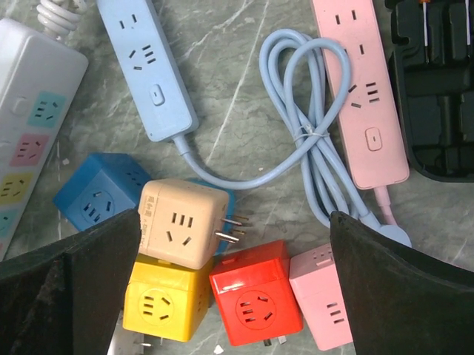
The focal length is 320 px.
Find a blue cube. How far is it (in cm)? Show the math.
Location: (101, 191)
Edges: (72, 223), (133, 160)
Size in pixels = √((133 - 72)² + (223 - 160)²) = 88 px
Physical size ≈ 7.5 cm
Depth = focal length · physical size / size in pixels = 320 · 7.5 / 88 = 27.3 cm
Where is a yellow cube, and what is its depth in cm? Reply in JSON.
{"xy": [167, 297], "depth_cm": 25.4}
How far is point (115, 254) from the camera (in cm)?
12.1
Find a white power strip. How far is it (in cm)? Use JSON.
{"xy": [31, 70], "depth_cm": 26.1}
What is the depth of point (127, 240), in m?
0.132
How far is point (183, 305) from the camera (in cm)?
25.2
